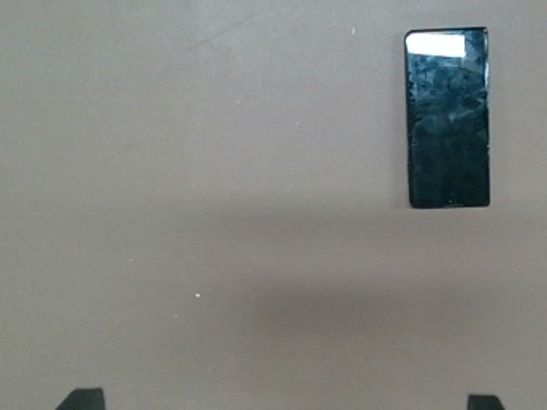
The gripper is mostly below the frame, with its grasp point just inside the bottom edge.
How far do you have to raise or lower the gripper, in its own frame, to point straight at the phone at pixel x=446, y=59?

12.5 cm up

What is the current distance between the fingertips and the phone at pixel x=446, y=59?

42.1 cm

